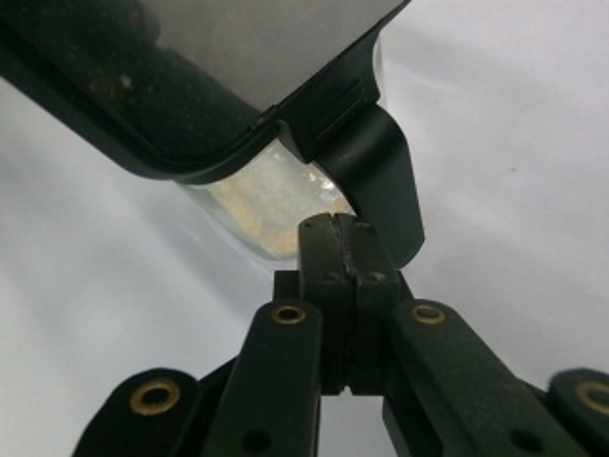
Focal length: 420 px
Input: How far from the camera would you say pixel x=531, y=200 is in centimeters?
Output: 14.6 cm.
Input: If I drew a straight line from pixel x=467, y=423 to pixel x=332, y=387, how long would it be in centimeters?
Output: 3.5 cm.
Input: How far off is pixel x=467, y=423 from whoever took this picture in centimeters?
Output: 4.8 cm.
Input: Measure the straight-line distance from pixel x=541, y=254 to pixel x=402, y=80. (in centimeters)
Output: 9.2 cm.
